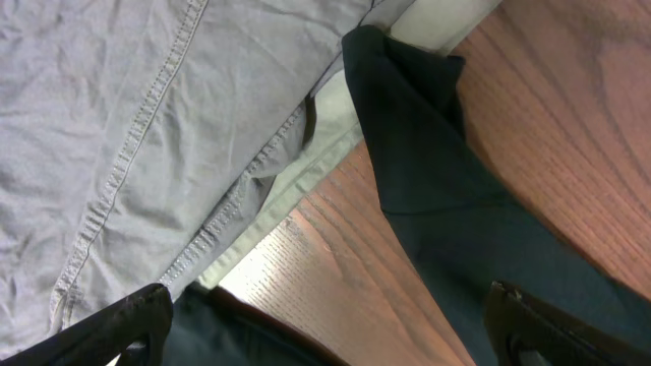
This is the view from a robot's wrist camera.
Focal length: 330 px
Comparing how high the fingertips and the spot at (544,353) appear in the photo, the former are higher.
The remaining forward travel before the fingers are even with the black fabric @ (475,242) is 5.2 in.
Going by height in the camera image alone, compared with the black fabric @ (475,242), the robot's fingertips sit lower.
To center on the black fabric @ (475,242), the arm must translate right.
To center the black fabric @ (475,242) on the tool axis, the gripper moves 4.4 in right and 3.0 in down.
